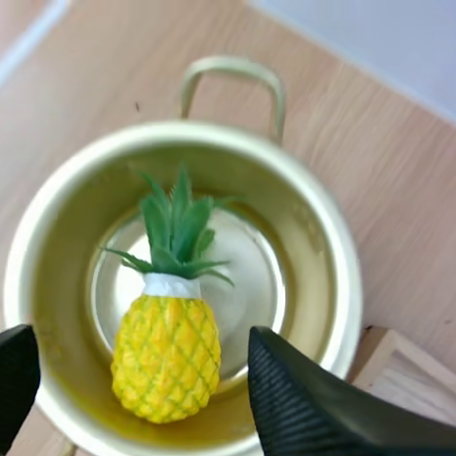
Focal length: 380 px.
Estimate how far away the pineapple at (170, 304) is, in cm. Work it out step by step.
Physical span: about 11.4 cm
Endpoints: (165, 193), (176, 419)
Span in the image = sqrt((176 - 165)^2 + (419 - 193)^2) = 226 px
Distance = focal length * physical span / span in the image = 380 * 11.4 / 226 = 19.2 cm
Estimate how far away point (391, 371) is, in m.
0.22
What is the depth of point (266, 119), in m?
0.27
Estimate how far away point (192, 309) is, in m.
0.19
